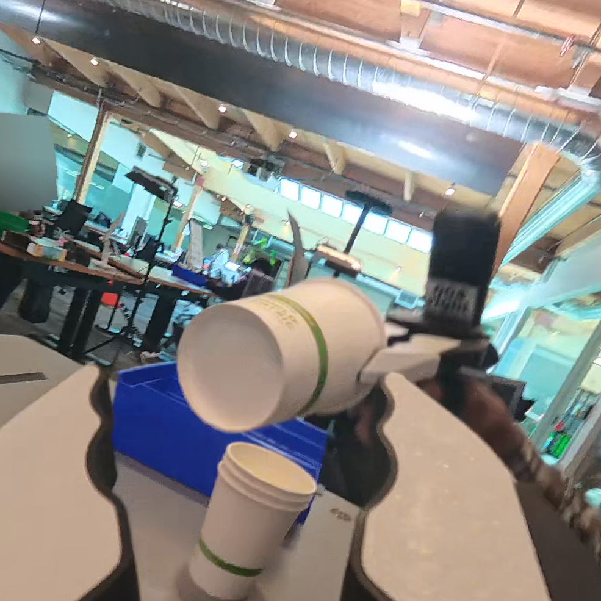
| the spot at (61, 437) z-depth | 8.8 cm. |
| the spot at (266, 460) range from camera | 44.9 cm. |
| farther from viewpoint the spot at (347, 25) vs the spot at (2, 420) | The spot at (347, 25). |
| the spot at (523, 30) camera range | 355.2 cm. |
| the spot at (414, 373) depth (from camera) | 29.8 cm. |
